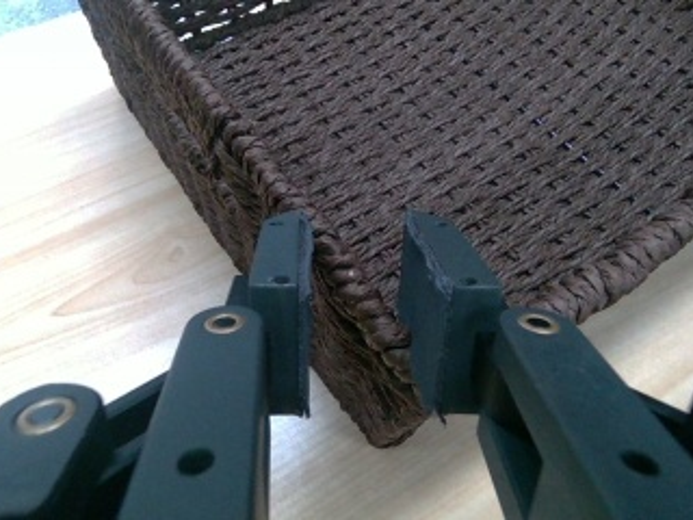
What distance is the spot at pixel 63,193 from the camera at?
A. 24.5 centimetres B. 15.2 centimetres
A.

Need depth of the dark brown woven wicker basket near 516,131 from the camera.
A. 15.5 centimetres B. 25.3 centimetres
B.

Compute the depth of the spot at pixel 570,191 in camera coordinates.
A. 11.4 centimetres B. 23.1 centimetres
B.

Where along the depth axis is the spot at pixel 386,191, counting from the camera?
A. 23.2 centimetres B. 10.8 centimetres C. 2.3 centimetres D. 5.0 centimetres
A.

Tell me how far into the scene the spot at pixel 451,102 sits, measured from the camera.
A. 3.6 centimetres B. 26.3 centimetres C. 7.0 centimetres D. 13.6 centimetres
B.

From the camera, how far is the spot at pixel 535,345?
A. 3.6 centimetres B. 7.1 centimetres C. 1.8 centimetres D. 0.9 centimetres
B.

